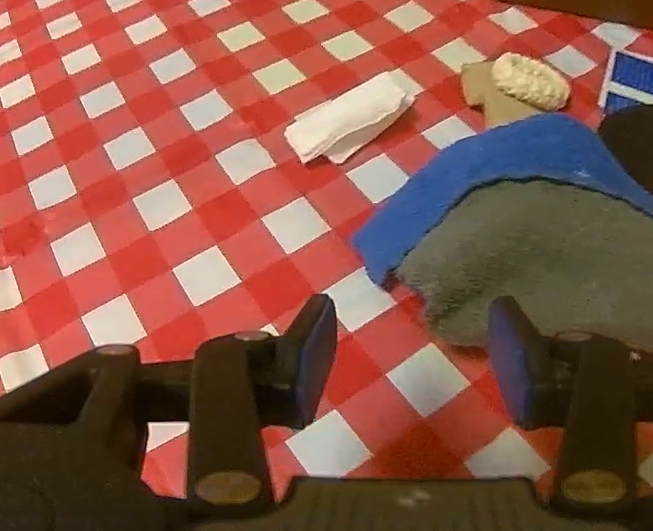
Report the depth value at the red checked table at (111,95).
39.9 centimetres
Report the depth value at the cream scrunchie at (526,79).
34.0 centimetres
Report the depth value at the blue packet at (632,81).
36.4 centimetres
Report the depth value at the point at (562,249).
24.7 centimetres
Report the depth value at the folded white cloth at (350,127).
34.3 centimetres
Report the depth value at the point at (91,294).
31.5 centimetres
